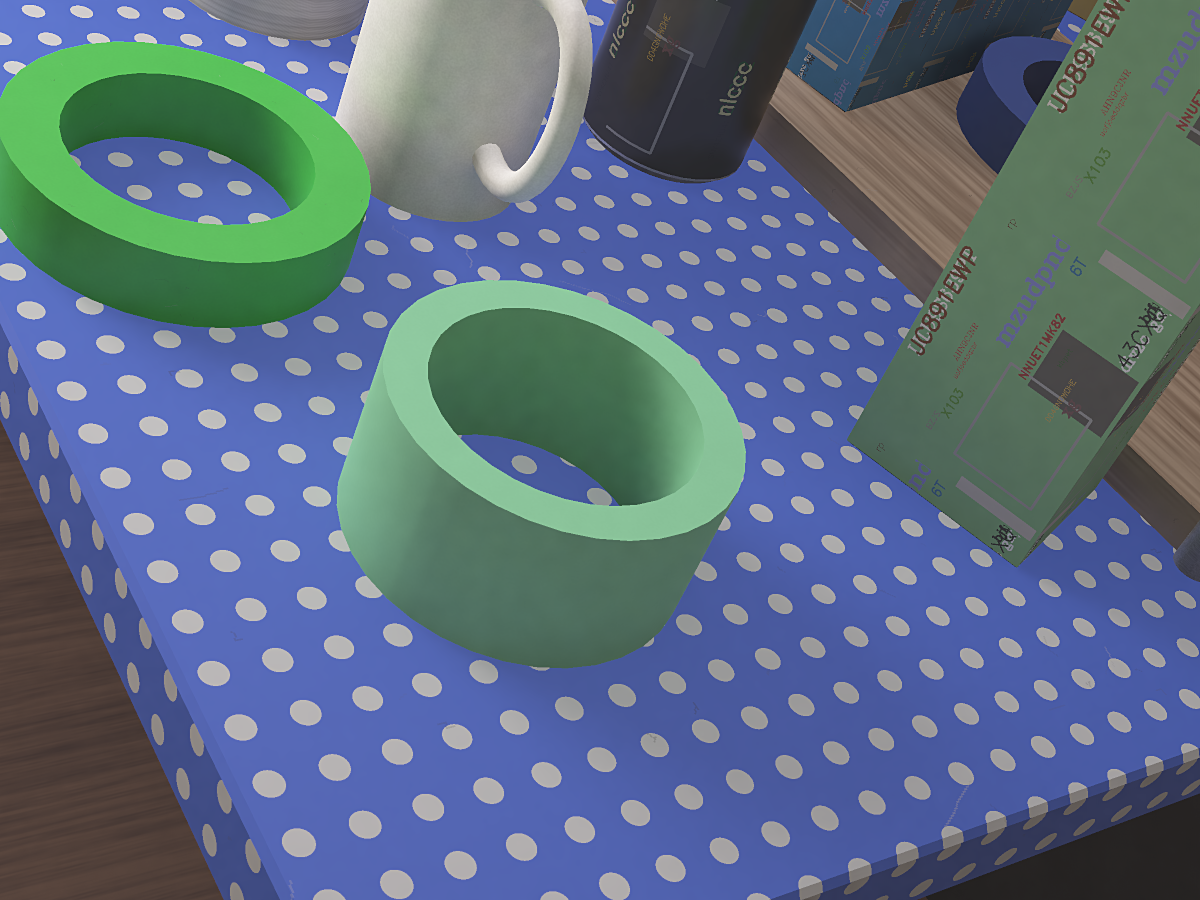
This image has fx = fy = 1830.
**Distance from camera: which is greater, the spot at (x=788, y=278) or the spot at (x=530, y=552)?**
The spot at (x=788, y=278)

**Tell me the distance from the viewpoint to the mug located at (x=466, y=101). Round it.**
Roughly 57 centimeters

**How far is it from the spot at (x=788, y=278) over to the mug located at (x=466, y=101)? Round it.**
Roughly 14 centimeters

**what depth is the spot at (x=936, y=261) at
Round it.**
Roughly 66 centimeters

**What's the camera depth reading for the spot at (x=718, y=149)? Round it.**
Roughly 67 centimeters

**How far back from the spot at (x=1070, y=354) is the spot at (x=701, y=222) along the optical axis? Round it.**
Roughly 13 centimeters

